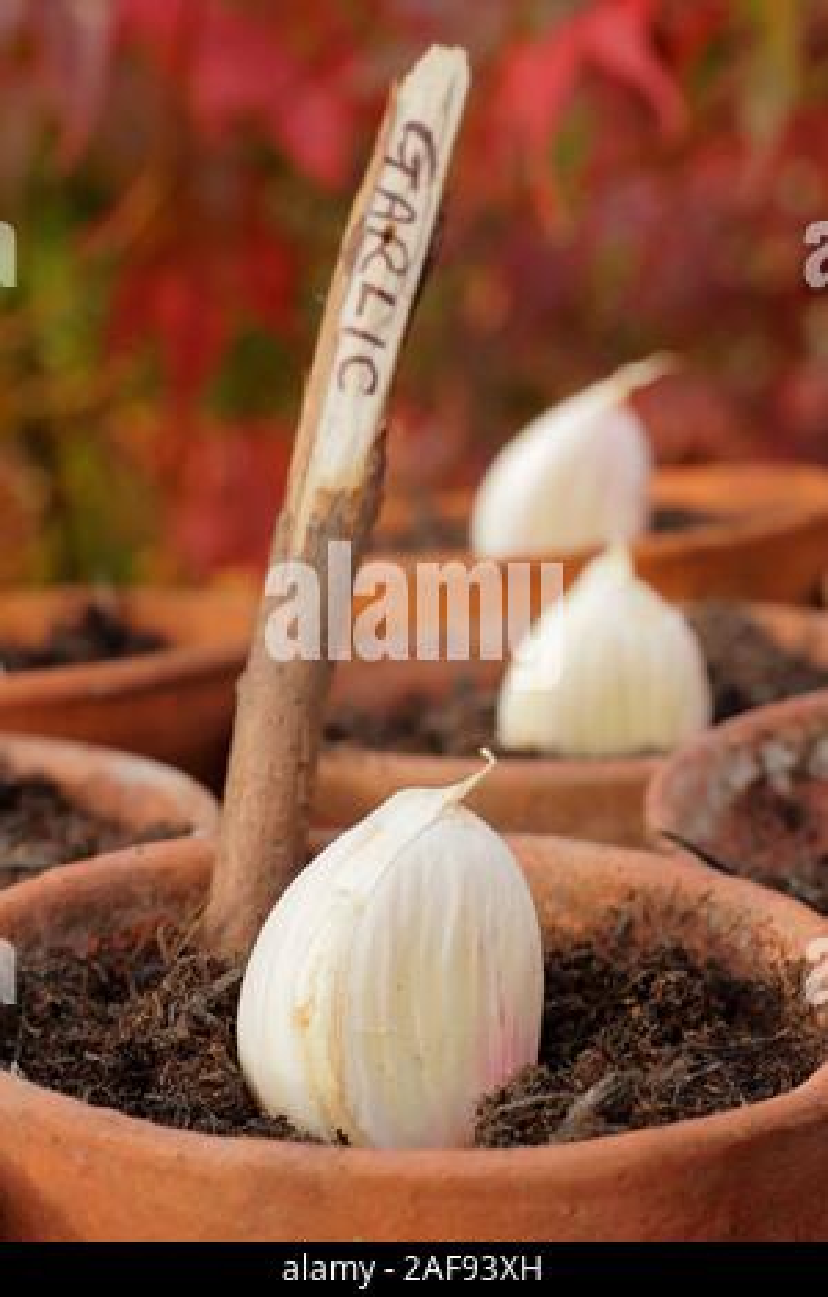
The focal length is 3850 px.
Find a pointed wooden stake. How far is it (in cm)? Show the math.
Location: (329, 495)
Endpoints: (230, 950), (437, 48)
Size in the image = √((437 − 230)² + (950 − 48)²) = 925 px
Actual size ≈ 8.5 cm
Distance from the camera = focal length × actual size ÷ size in the image = 3850 × 8.5 ÷ 925 = 35.4 cm
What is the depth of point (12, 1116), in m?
0.319
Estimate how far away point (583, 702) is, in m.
0.455
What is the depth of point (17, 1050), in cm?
34.3
